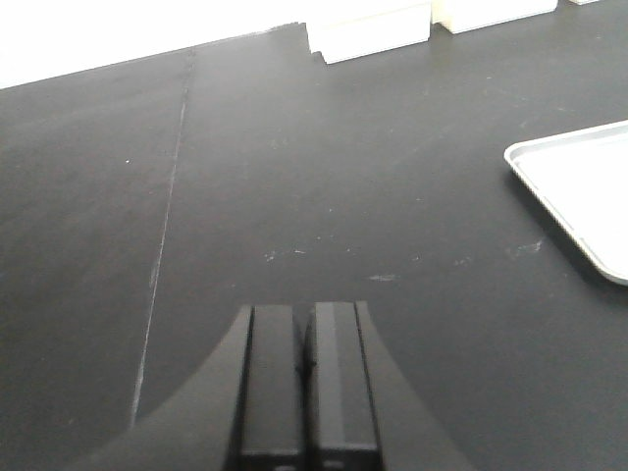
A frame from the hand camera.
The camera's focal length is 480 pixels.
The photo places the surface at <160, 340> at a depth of 11.5 inches.
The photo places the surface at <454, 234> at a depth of 12.5 inches.
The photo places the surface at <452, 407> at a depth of 9.0 inches.
